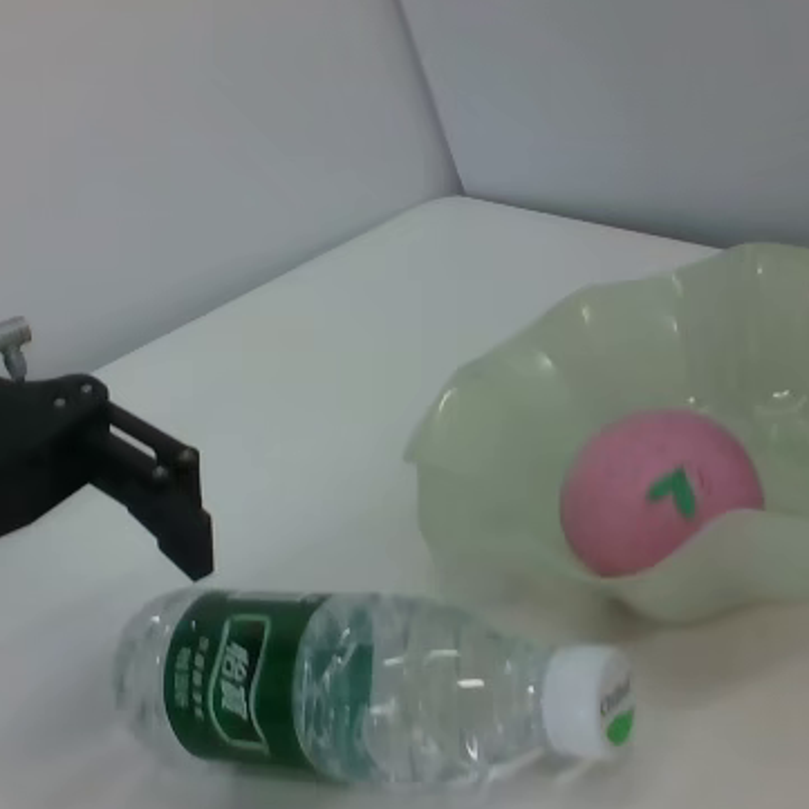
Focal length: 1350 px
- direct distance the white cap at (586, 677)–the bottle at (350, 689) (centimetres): 7.3
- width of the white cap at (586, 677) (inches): 1.1
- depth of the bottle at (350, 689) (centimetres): 41.7
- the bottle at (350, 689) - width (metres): 0.058
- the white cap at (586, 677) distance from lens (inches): 15.3
